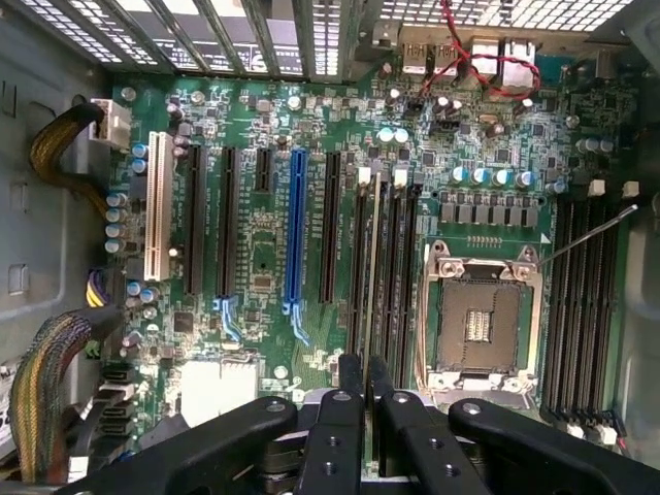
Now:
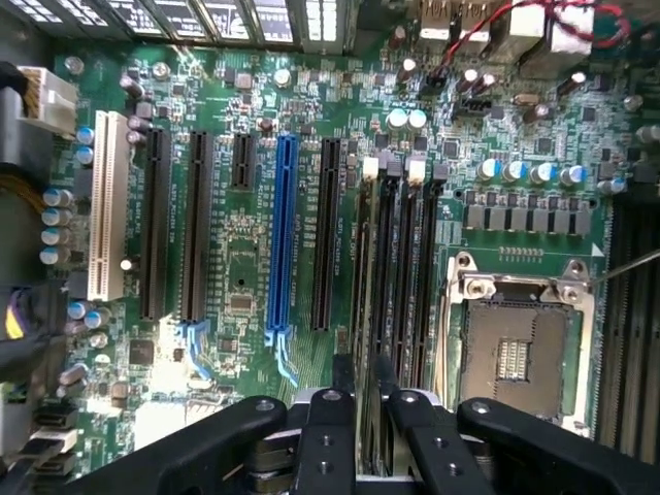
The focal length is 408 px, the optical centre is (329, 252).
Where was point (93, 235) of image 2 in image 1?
[148, 229]
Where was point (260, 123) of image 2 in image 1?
[277, 139]
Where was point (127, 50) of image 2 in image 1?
[170, 81]
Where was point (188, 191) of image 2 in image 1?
[220, 193]
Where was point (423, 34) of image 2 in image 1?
[405, 69]
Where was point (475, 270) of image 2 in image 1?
[448, 255]
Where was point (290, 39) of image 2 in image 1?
[300, 72]
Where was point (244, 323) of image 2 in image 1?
[265, 298]
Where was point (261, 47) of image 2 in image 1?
[277, 78]
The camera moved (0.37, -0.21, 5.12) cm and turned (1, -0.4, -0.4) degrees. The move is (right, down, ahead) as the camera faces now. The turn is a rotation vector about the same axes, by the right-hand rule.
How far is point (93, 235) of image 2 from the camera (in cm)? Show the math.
Same point in image 1: (148, 229)
Lens distortion: small
Without the rotation = (148, 229) rotated by (-1, 0.4, 0.4) degrees = (152, 235)
Disparity in x = 152 - 93 = 59 px
Pixels from centre = 152 - 329 = -177 px
Depth = (focal length * move right - pixels from centre * move ahead) / disparity = (408 * 0.37 - (-177) * 5.12) / 59 = (150.96 - (-906.24)) / 59 = 1057.2 / 59 = 17.9 cm
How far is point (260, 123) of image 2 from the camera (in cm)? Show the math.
Same point in image 1: (277, 139)
Lens distortion: small
Without the rotation = (277, 139) rotated by (-1, 0.4, 0.4) degrees = (281, 146)
Disparity in y = 146 - 123 = 23 px
Pixels from centre = 146 - 252 = -106 px
Depth = (focal length * move down - pixels from centre * move ahead) / disparity = (408 * (-0.21) - (-106) * 5.12) / 23 = (-85.68 - (-542.72)) / 23 = 457.04 / 23 = 19.9 cm
